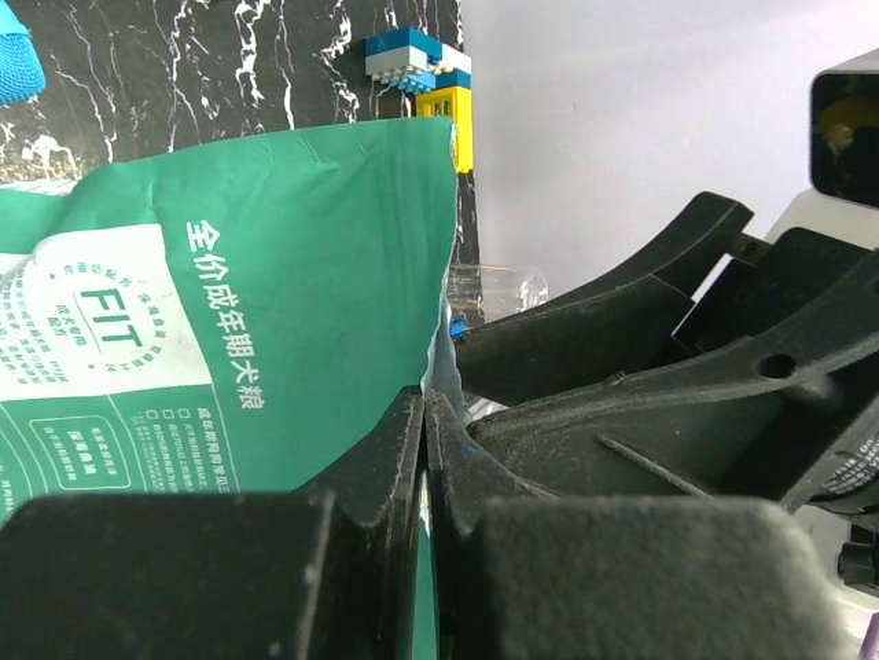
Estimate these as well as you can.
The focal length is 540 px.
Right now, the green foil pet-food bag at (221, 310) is 6.2cm from the gripper tips.
